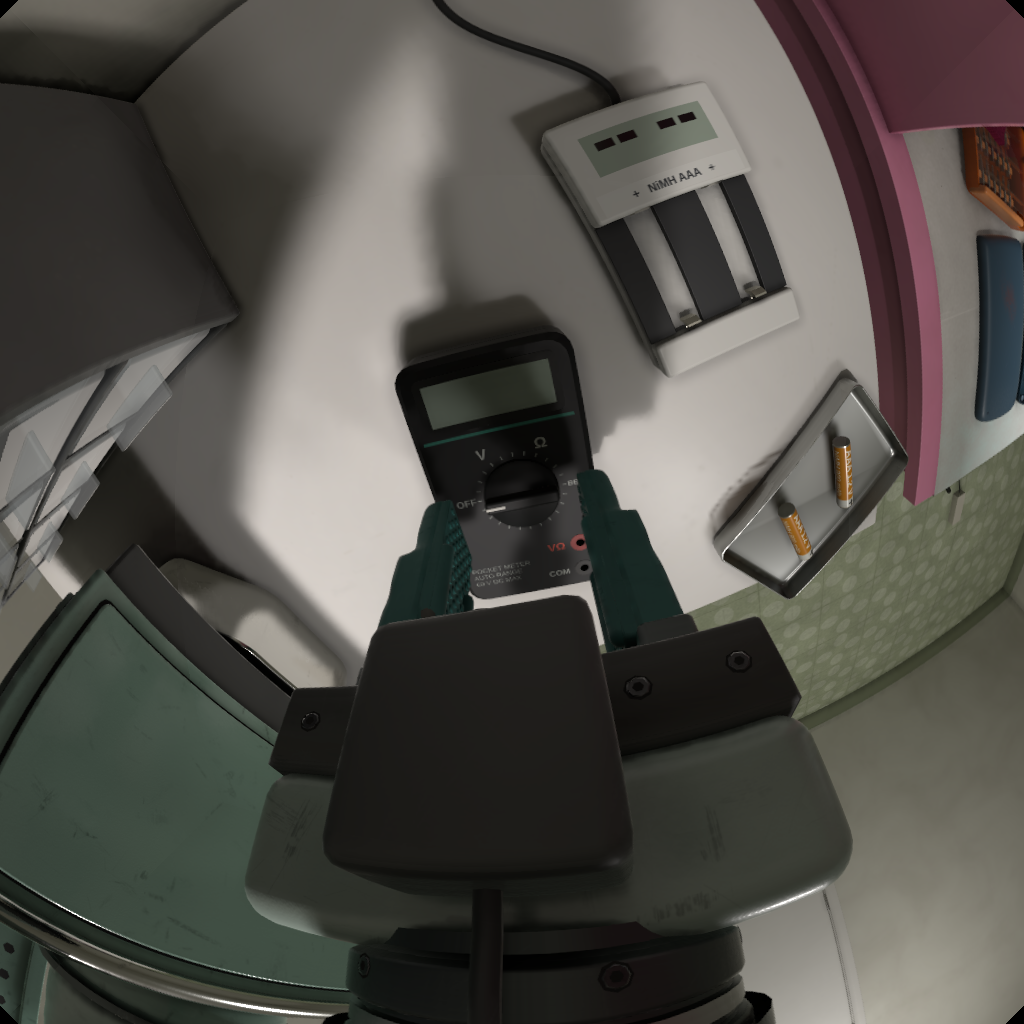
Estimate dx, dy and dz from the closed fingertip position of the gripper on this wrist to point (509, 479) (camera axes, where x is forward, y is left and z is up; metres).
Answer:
(0.010, 0.004, 0.015)

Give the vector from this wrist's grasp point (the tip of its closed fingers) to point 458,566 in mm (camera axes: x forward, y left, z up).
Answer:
(-16, 21, -16)

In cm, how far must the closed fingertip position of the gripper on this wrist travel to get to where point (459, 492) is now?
3.2

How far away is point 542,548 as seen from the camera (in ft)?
0.625

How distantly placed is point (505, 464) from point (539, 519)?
0.029 metres

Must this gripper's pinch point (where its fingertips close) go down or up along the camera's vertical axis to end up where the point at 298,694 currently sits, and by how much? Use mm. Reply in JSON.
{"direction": "down", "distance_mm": 36}

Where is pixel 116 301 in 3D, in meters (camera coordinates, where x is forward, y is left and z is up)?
(0.085, 0.129, 0.068)

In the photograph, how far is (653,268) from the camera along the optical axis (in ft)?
0.451

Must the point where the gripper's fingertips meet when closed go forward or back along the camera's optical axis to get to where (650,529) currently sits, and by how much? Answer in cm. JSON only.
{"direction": "forward", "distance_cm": 5.7}

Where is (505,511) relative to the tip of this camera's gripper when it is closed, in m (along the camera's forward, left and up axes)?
(0.011, 0.006, 0.002)

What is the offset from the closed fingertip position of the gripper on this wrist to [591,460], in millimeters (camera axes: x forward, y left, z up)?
(11, -29, 23)

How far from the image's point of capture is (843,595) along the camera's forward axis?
1.303 m

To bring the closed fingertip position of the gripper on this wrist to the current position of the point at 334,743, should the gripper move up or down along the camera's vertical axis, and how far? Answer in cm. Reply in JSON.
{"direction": "down", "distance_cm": 4.0}

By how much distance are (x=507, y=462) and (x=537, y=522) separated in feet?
0.097

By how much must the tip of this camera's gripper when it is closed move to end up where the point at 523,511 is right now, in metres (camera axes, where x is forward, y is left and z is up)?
(0.018, -0.001, 0.002)

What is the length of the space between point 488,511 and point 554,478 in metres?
0.029

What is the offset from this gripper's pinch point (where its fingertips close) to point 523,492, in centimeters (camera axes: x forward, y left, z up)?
(1.1, -0.1, 1.0)

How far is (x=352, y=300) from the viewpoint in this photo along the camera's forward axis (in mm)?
153

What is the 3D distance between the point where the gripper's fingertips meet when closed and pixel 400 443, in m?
0.070

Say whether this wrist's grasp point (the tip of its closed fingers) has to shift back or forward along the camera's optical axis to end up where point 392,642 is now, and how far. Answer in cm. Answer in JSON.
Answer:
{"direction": "back", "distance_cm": 10.4}
